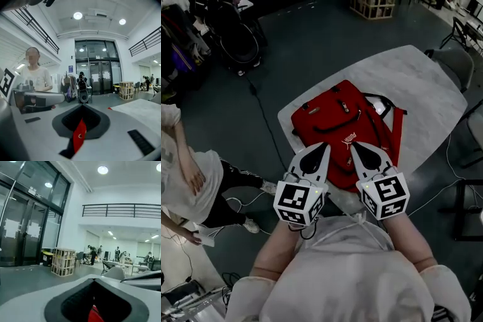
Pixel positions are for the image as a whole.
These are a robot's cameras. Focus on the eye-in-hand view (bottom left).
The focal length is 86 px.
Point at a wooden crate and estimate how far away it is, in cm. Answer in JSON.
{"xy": [63, 261], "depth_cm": 249.6}
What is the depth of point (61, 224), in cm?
393.6
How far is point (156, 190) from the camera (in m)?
3.67
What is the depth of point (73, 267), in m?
2.92
